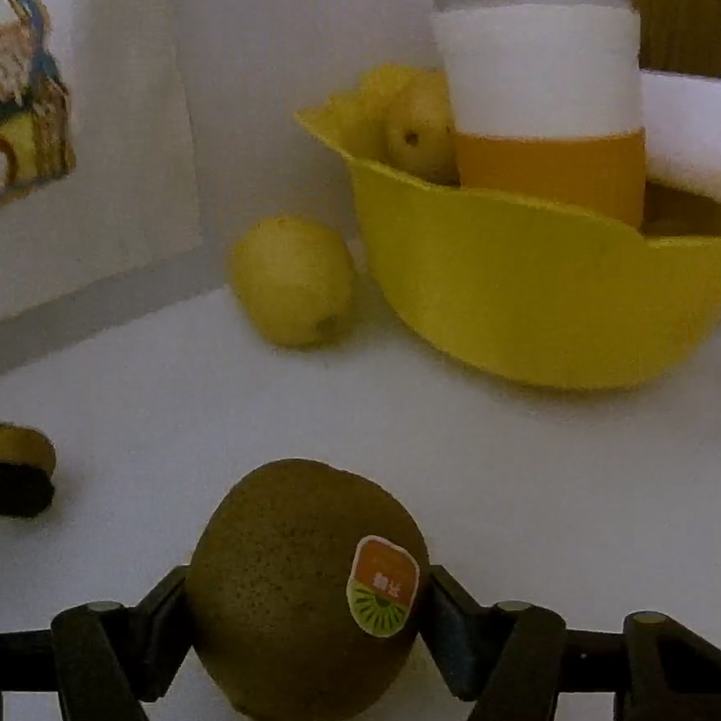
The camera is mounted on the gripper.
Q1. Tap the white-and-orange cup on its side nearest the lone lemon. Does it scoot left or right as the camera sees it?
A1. Right

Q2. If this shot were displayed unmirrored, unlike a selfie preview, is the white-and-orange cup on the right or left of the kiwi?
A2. Right

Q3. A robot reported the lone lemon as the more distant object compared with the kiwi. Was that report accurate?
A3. Yes

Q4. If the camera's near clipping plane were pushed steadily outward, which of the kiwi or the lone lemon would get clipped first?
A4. The kiwi

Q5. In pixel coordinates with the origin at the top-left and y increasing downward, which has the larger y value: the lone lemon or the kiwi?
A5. The kiwi

